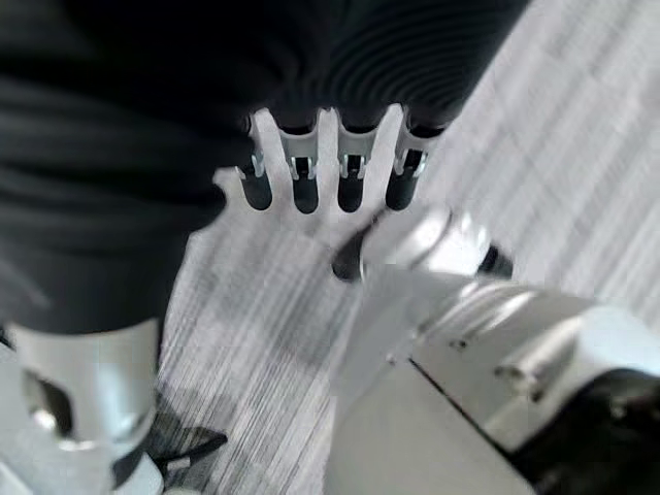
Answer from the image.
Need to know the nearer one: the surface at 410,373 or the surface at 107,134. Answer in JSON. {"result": "surface at 107,134"}
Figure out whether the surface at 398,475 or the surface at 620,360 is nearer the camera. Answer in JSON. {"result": "surface at 620,360"}
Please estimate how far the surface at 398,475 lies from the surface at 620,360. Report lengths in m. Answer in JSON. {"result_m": 0.089}
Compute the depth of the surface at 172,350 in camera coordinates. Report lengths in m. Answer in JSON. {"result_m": 0.576}
